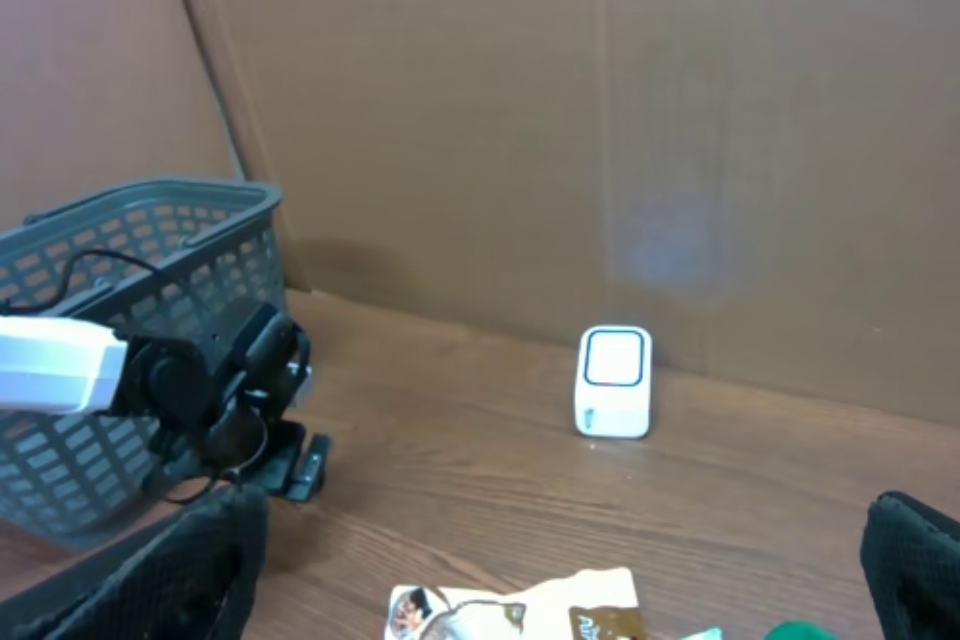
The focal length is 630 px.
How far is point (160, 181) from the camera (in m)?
0.898
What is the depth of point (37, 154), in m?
0.906
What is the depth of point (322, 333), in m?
1.032
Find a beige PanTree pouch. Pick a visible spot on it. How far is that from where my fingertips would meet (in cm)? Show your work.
Where the fingertips would meet: at (566, 520), depth ~ 9.5 cm
Beige PanTree pouch: at (580, 608), depth ~ 55.5 cm
Forward = object depth - fingertip depth = 55.5 - 9.5 = 46.0 cm
Right of the fingertips ~ 1.1 cm
Down from the fingertips ~ 24.9 cm
Distance = sqrt(forward**2 + right**2 + down**2) = sqrt(46.0**2 + 1.1**2 + 24.9**2) = 52.3 cm
